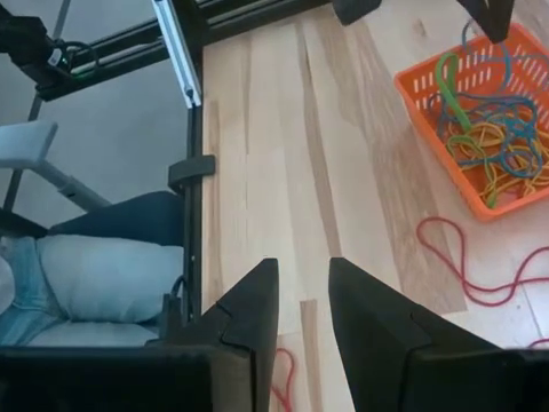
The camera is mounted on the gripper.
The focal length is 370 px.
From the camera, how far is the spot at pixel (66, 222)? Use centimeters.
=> 83.3 cm
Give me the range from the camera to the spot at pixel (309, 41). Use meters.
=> 0.467 m
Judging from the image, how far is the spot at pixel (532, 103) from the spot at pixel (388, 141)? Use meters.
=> 0.126 m
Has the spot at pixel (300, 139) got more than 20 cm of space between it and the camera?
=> yes
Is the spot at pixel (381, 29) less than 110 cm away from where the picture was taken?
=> yes
